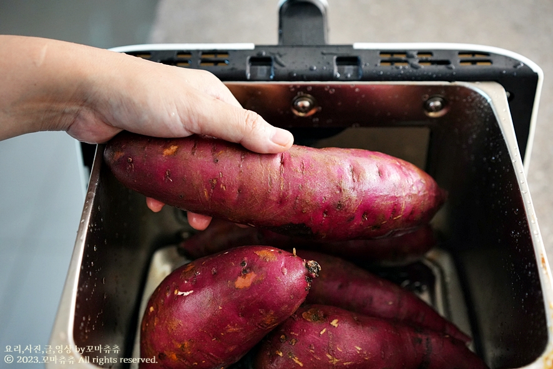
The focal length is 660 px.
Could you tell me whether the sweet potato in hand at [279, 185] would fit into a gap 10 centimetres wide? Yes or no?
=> Yes
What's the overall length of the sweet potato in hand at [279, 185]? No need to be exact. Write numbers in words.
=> Twenty centimetres
